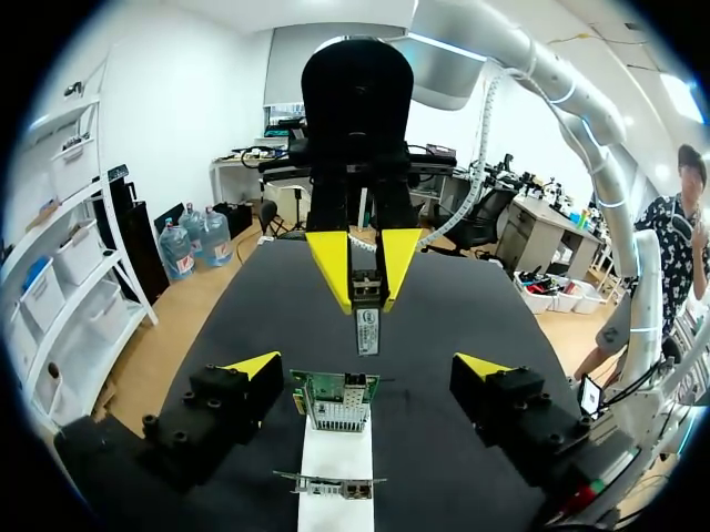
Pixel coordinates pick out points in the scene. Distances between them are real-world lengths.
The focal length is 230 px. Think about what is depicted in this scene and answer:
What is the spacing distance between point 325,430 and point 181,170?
8.221 feet

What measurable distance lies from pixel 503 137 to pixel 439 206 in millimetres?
1648

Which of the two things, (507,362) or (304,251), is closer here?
(507,362)

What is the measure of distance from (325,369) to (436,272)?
1.174 feet

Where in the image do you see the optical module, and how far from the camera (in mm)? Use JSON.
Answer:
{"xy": [367, 323], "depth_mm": 130}

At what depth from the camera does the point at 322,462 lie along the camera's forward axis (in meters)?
0.191

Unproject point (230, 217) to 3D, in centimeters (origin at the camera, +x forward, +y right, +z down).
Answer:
(200.3, -135.2, -53.1)

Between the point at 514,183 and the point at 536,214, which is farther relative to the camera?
the point at 514,183

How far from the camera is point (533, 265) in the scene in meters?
1.631

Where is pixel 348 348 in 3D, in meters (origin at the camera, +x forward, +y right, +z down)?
(0.350, -0.027, 0.121)

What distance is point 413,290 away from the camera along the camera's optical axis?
0.484m

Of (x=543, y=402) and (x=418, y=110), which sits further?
(x=418, y=110)

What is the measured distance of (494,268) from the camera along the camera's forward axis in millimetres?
595

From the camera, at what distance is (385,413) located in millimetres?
265

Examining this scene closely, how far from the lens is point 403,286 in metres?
0.494

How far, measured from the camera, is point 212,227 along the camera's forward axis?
1508 millimetres

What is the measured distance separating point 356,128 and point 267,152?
2633 millimetres

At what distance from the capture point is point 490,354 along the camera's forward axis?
0.354 m
